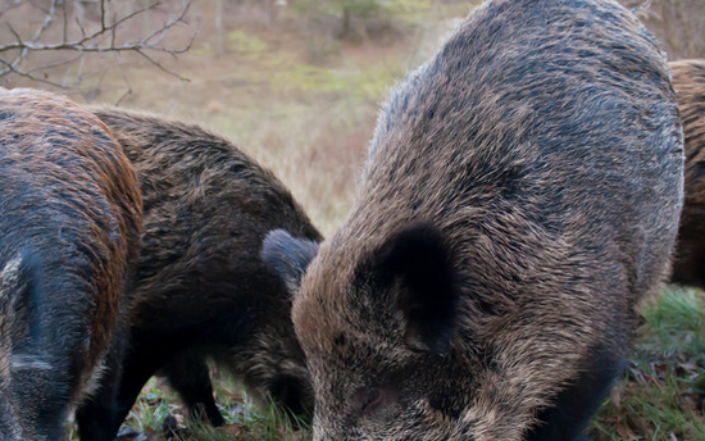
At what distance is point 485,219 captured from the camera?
366 cm

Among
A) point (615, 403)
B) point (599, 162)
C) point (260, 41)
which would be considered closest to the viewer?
point (599, 162)

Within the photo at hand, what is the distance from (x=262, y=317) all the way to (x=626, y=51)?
2.11 m

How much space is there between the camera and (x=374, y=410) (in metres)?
3.51

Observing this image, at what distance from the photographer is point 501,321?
3573 millimetres

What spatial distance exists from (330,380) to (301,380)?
4.81 ft

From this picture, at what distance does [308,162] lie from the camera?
12.1 meters

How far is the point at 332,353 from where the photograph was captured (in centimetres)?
356

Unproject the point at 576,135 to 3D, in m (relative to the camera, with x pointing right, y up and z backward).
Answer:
(0.88, 0.33, -3.95)

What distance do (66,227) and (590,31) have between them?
241 centimetres

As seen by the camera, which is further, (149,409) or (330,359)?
(149,409)

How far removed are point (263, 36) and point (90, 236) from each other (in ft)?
84.4

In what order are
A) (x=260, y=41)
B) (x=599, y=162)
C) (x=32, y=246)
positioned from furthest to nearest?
1. (x=260, y=41)
2. (x=599, y=162)
3. (x=32, y=246)

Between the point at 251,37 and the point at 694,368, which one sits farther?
the point at 251,37

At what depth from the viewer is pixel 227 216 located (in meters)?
4.80

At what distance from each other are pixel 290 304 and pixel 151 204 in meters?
0.84

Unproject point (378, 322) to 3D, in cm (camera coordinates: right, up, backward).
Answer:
(9, -36, -347)

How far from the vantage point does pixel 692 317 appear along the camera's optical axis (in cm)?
638

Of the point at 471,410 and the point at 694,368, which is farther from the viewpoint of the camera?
the point at 694,368

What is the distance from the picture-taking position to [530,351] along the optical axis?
3591 mm

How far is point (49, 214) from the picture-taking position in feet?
11.4

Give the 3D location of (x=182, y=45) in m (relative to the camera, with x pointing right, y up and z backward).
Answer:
(-4.20, 4.32, -24.98)

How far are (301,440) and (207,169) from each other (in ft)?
4.53
